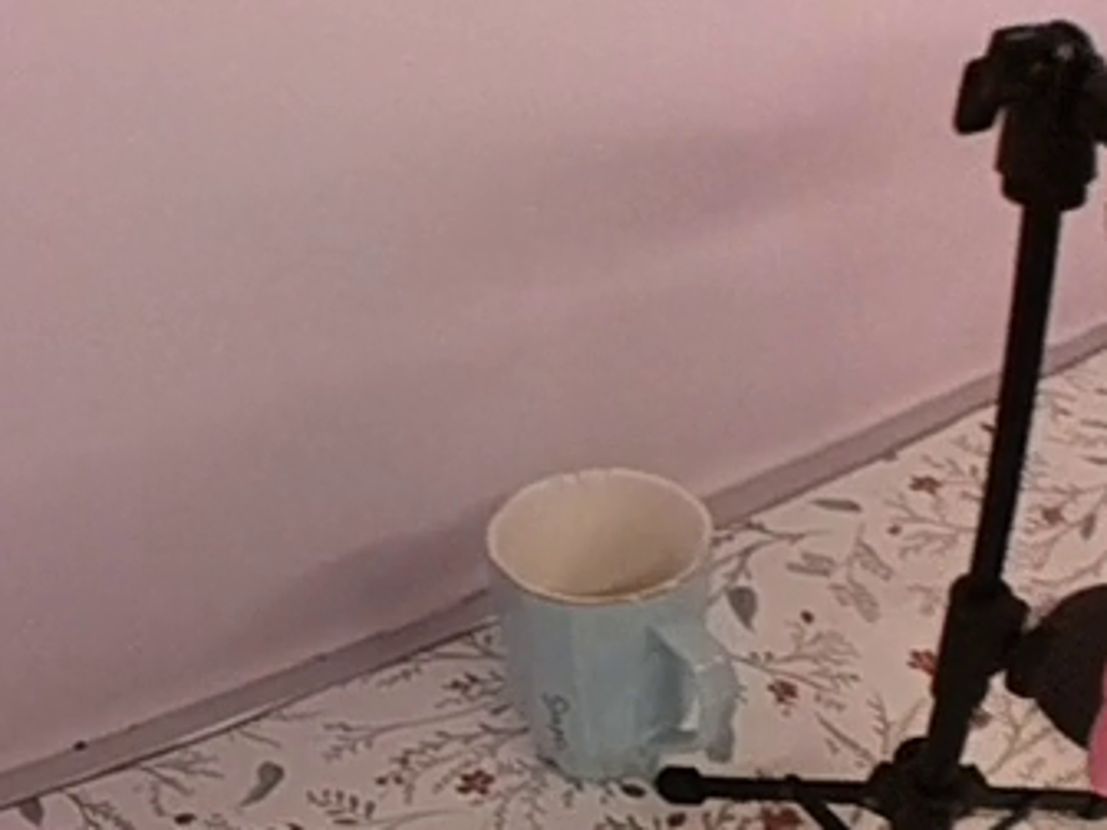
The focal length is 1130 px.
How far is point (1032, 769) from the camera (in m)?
0.415
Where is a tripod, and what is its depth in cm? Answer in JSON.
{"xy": [1039, 83], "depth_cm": 21.2}
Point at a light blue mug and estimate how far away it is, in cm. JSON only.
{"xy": [624, 686], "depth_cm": 39.7}
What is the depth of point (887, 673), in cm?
47.7
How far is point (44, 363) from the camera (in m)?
0.431
